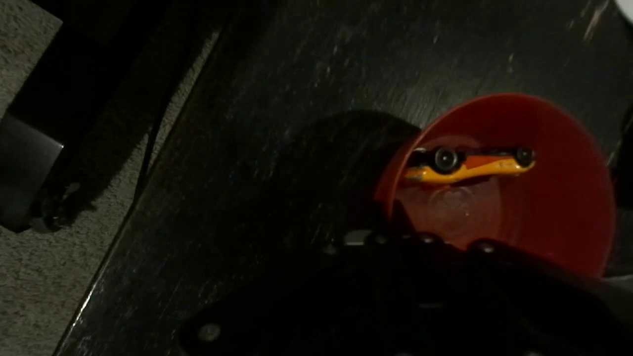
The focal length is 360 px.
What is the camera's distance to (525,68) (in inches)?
9.35

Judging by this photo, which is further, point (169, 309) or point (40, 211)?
point (40, 211)

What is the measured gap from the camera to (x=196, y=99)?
0.20m

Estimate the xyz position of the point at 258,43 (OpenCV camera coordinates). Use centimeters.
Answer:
(-3.4, -7.7, 20.5)

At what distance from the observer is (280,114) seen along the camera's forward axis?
21.2 cm

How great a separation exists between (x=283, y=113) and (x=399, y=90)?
73 millimetres

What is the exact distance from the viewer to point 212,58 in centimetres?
20.1

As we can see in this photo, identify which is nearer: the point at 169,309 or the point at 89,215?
the point at 169,309

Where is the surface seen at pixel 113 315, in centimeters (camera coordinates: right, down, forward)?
(-11.9, 7.8, 21.0)

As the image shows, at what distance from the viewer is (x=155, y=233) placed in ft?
0.68

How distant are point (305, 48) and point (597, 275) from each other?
191 mm

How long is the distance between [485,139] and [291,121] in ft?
0.35

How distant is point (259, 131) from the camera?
21.1 centimetres

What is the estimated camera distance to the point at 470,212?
0.21 m

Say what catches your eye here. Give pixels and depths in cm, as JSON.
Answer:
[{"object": "red cup", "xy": [554, 198], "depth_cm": 19.4}, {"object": "toy car", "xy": [482, 170], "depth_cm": 18.6}]

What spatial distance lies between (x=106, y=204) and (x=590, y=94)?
2.210 ft

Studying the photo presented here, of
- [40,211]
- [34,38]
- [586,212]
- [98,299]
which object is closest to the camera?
[586,212]

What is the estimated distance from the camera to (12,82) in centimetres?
57.5
